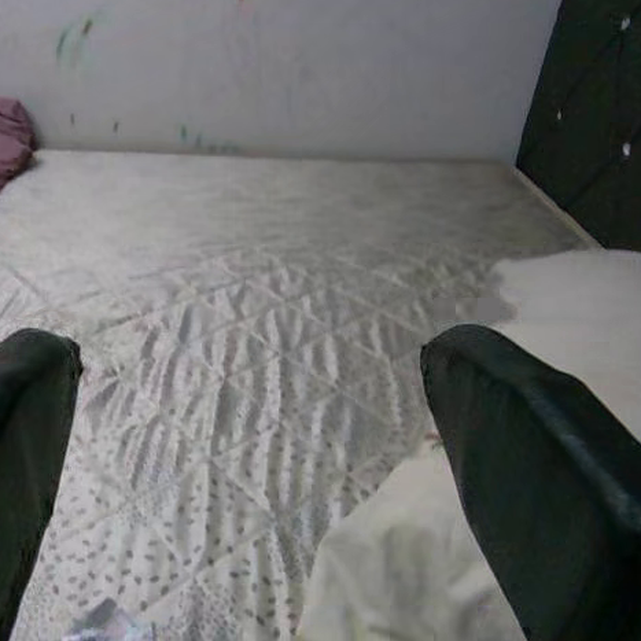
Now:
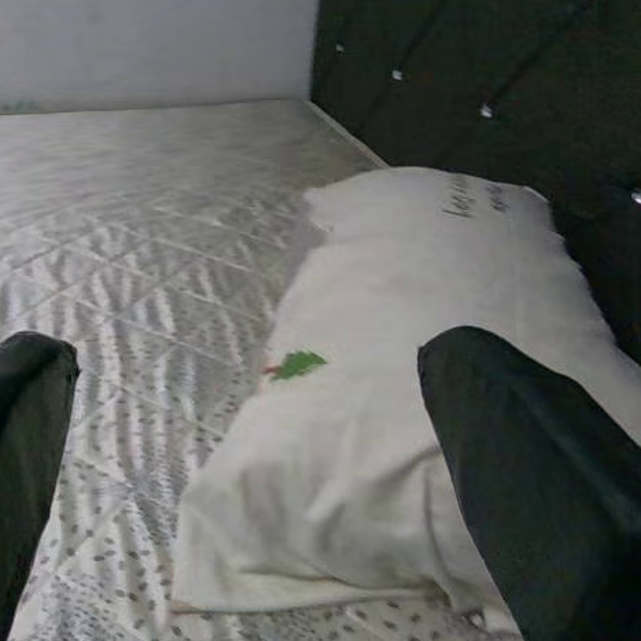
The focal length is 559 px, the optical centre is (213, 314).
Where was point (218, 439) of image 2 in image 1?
[366, 493]
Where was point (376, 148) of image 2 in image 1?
[587, 225]
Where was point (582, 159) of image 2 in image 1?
out of view
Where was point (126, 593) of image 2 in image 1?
[255, 615]
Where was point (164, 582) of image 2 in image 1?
[291, 615]
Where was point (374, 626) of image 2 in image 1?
out of view
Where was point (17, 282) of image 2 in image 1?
[199, 307]
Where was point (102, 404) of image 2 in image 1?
[259, 433]
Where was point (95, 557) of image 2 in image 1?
[231, 573]
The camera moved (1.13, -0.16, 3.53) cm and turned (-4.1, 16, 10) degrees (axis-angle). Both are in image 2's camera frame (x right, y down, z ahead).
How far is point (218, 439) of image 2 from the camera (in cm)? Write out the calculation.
In image 1: (366, 493)
Lens distortion: small
Without the rotation = (366, 493) rotated by (4.1, -16, -10) degrees = (229, 429)
Disparity in x = 229 - 218 = 11 px
Pixels from centre = 229 - 213 = 16 px
Depth = (focal length × move right - pixels from centre × move ahead) / disparity = (559 × 1.13 - 16 × 3.53) / 11 = (631.67 - 56.48) / 11 = 575.19 / 11 = 52.3 cm
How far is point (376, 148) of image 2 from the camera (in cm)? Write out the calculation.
In image 1: (587, 225)
Lens distortion: small
Without the rotation = (587, 225) rotated by (4.1, -16, -10) degrees = (376, 153)
Disparity in y = 153 - 148 = 5 px, too small to triangulate
Depth by eye ≈ 108.6 cm
